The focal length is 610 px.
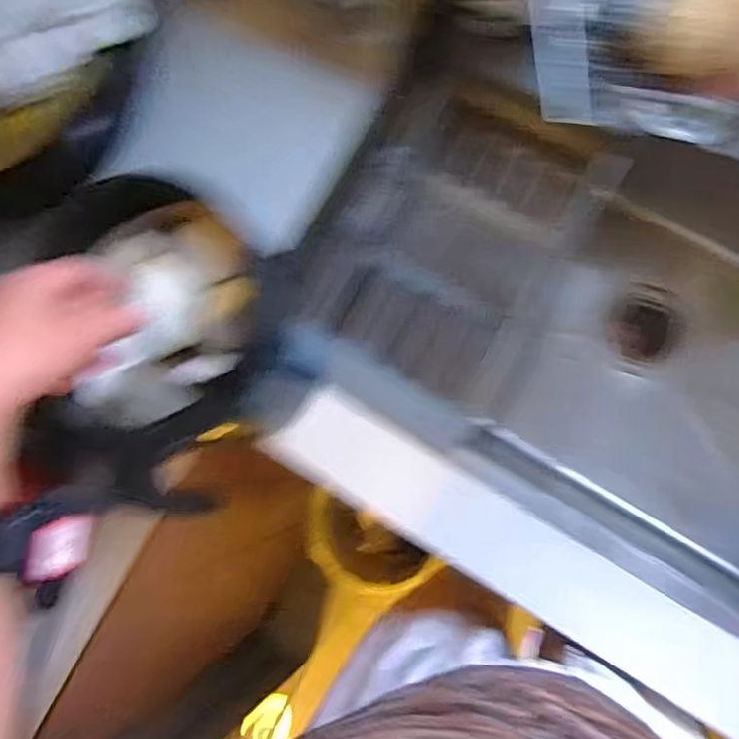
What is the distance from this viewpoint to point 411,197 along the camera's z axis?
658mm

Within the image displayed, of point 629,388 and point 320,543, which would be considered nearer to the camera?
point 629,388

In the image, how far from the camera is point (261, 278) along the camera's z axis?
61.5 centimetres

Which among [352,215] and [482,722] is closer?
[482,722]

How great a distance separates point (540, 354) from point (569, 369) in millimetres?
41

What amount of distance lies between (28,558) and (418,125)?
19.95 inches

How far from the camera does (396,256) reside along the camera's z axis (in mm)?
665

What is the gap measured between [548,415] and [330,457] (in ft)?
0.894

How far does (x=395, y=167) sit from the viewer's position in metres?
0.648

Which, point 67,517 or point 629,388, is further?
point 629,388

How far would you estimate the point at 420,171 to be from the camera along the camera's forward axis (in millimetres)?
652

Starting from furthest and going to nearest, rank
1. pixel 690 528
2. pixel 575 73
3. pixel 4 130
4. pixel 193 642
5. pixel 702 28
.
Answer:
1. pixel 193 642
2. pixel 690 528
3. pixel 4 130
4. pixel 575 73
5. pixel 702 28

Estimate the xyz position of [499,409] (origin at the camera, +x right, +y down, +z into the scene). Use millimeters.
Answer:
(159, 47, 705)

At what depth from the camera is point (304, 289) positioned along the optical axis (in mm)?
637

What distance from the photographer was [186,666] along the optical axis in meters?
1.074

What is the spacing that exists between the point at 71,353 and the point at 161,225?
0.226m

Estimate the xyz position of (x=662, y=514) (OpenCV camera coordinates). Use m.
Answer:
(0.354, 0.173, 0.684)

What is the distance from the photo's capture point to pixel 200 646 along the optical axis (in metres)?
1.100

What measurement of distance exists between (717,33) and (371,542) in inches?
40.99

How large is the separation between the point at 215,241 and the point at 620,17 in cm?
42.5

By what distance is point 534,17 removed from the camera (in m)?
0.372

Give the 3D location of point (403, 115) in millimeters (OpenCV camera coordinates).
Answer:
(42, -264, 634)

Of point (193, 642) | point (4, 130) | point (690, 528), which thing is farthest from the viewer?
point (193, 642)
